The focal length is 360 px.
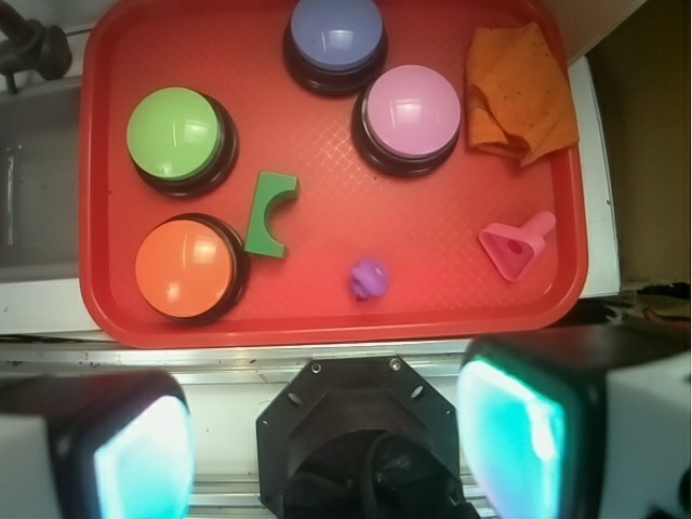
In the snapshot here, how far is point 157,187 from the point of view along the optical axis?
27.5 centimetres

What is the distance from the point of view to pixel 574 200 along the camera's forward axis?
28.3cm

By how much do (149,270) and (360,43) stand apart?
0.759ft

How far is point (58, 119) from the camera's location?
296mm

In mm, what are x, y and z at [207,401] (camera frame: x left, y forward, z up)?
(97, 281, -110)

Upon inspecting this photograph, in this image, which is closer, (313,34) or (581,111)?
(313,34)

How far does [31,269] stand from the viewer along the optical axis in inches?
11.42

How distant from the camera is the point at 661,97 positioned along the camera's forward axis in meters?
0.25

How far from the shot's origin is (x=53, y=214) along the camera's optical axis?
0.959ft

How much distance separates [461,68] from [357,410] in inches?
11.36

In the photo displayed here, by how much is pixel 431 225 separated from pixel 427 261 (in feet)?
0.10

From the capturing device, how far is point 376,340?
0.28m

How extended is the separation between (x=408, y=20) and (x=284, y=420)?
1.141ft

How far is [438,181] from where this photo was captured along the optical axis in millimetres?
293

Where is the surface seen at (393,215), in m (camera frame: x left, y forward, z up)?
(-0.052, 0.291, 0.040)

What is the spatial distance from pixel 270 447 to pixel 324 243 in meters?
0.16

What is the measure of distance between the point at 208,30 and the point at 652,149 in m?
0.39

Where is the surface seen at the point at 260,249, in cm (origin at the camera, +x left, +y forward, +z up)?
(5.0, 25.9, 1.1)

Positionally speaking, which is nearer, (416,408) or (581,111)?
(416,408)

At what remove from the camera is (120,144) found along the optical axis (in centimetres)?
29.1
